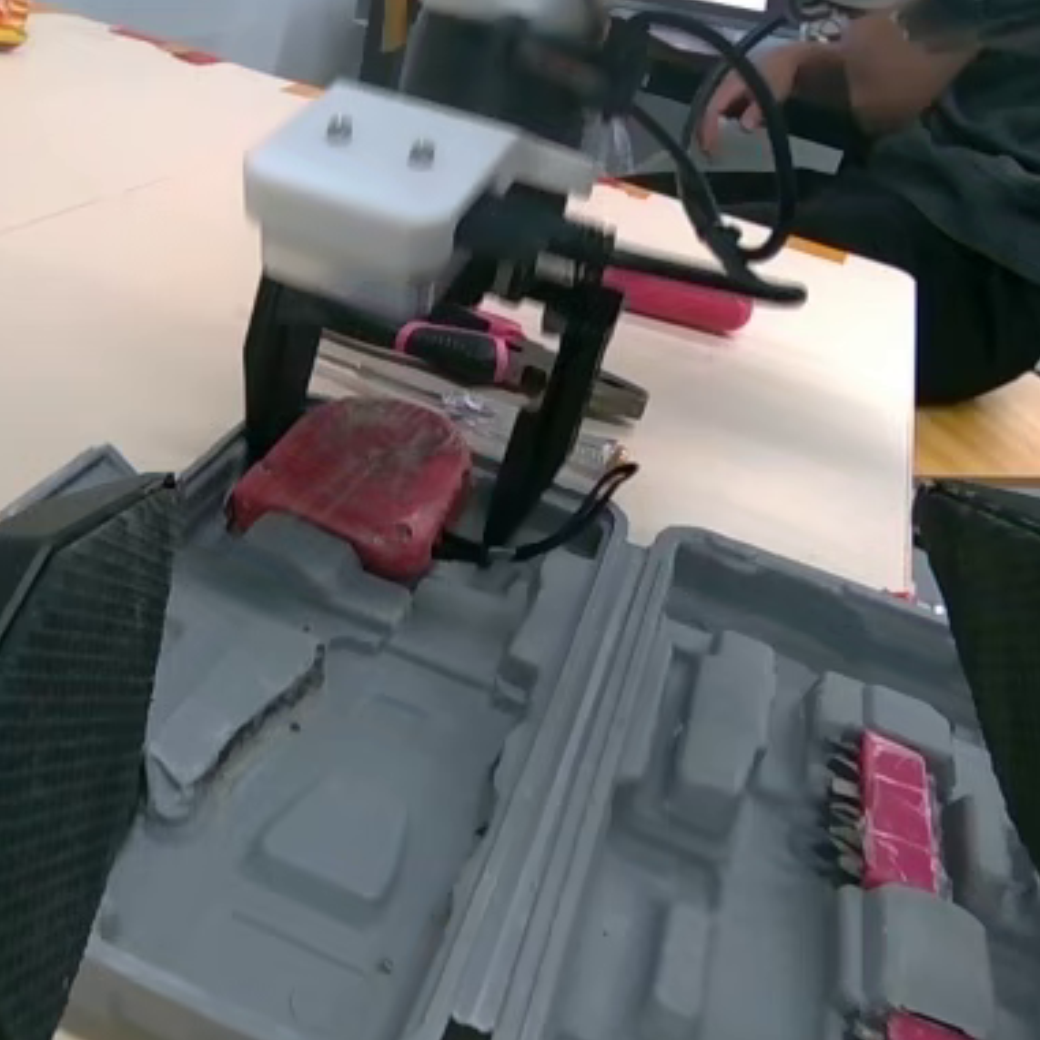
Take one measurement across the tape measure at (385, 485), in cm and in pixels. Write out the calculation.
Physical size ≈ 5.6 cm
Edge pixels: (270, 448), (457, 508)
Size in the image = √((457 − 270)² + (508 − 448)²) = 196 px
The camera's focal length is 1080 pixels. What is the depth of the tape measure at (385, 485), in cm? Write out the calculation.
Distance = focal length × physical size ÷ size in the image = 1080 × 5.6 ÷ 196 = 30.9 cm
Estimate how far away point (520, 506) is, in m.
0.31
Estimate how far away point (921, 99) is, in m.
0.97
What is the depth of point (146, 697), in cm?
9.1
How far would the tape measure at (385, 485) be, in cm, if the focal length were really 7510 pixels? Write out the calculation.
Distance = focal length × physical size ÷ size in the image = 7510 × 5.6 ÷ 196 = 214.6 cm
